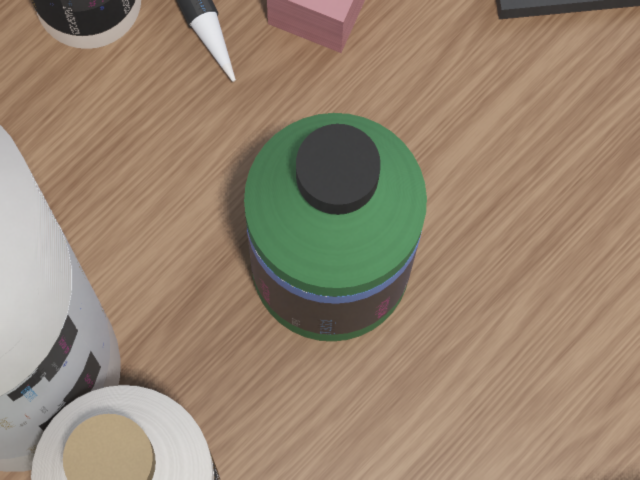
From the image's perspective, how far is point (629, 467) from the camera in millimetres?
692

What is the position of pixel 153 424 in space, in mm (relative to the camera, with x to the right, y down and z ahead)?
(-59, 65, 574)

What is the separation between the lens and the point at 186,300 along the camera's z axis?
709mm

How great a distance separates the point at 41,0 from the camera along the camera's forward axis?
0.697m

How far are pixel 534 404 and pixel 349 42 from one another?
0.183 m

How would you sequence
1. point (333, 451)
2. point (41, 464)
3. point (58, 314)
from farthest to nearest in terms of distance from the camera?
point (333, 451) > point (41, 464) > point (58, 314)

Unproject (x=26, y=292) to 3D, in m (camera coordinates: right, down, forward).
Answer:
(-0.087, 0.016, 0.483)

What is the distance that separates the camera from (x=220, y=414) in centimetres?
69.6

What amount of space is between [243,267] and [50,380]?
0.160m

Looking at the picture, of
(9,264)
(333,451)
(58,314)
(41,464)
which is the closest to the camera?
(9,264)

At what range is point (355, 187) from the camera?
0.574 m

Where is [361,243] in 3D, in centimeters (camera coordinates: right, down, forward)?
(1.5, 0.1, 59.8)

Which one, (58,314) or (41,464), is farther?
(41,464)

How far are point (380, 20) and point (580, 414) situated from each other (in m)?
0.199

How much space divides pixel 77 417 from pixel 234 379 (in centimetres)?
12.9

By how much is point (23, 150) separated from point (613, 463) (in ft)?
0.957

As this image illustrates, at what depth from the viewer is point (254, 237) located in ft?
2.012

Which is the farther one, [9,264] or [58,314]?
[58,314]

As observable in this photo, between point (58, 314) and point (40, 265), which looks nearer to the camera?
point (40, 265)

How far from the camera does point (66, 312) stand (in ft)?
1.793

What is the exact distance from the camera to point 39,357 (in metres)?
0.538

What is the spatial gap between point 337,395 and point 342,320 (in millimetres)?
48

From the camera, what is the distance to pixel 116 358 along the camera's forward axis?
0.687 meters
